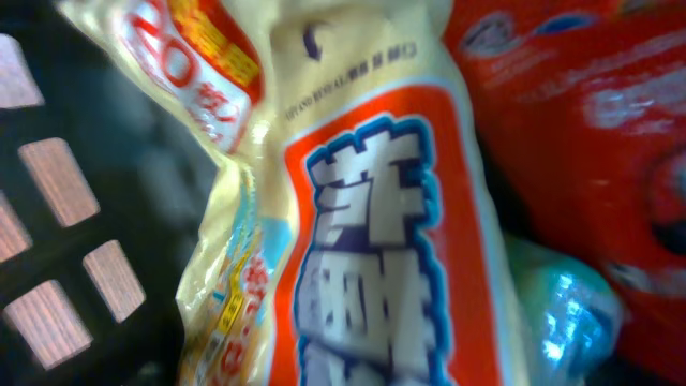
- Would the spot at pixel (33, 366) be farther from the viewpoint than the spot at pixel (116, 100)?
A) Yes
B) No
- B
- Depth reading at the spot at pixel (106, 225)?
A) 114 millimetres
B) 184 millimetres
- A
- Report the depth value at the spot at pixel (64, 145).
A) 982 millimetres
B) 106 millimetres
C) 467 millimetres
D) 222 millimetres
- B
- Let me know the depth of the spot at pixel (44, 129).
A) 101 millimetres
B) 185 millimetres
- A
